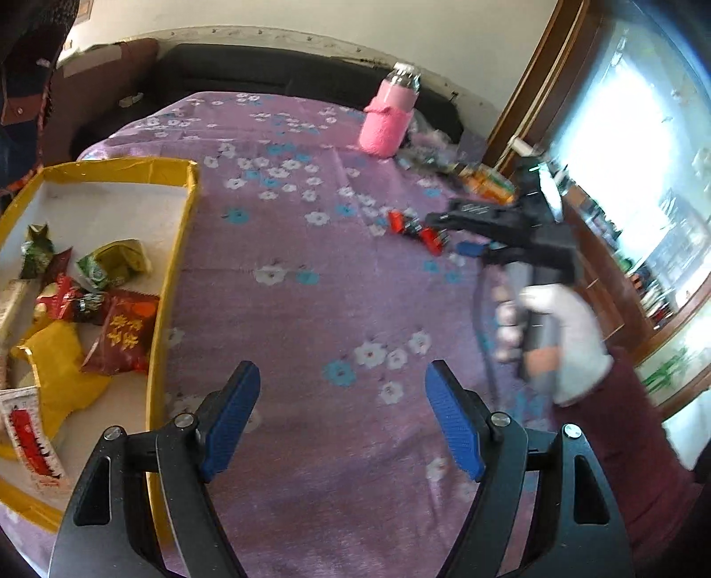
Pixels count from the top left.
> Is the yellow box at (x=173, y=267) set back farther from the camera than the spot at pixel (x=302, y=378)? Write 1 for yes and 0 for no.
0
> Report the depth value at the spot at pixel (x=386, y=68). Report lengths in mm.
The depth is 1196mm.
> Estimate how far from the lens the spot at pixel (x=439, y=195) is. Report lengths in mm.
I'd say 416mm.
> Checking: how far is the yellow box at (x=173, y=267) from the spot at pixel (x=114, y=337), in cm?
~5.9cm
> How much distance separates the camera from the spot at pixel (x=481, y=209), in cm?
I'd estimate 20.6cm.
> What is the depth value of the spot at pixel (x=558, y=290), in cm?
Depth: 16.2cm.
